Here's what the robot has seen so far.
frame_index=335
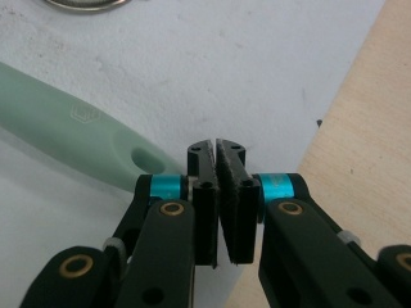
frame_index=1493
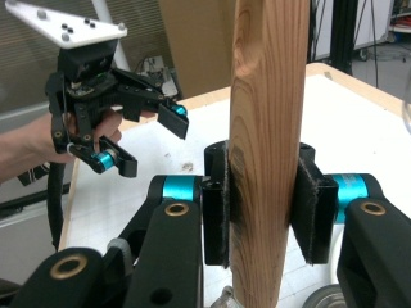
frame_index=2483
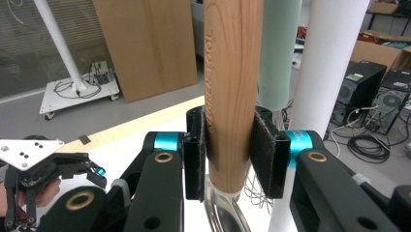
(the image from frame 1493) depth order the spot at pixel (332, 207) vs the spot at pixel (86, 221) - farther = spot at pixel (86, 221)
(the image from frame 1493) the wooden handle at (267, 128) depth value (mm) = 78
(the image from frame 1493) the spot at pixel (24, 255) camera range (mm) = 1223
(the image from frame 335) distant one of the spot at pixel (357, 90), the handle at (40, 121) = spot at pixel (357, 90)
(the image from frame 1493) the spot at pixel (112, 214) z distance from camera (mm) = 372
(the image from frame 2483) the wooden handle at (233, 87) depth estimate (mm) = 81
